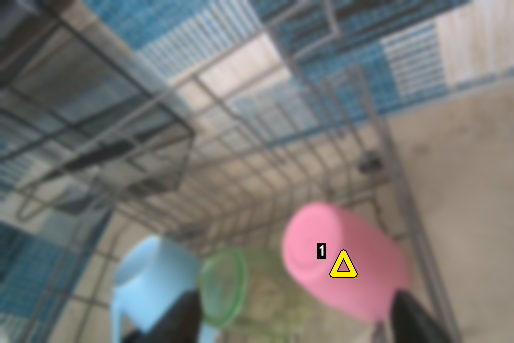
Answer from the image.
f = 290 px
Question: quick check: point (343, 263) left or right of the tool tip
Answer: right

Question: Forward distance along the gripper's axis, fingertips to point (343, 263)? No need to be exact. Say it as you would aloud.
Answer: eighty-six millimetres

